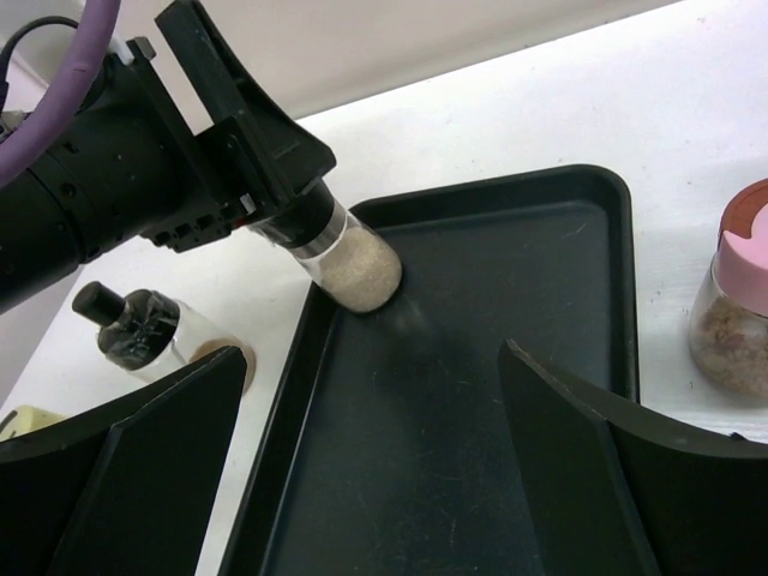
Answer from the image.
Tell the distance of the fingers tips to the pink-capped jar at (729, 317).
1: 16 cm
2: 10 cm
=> 1: 16 cm
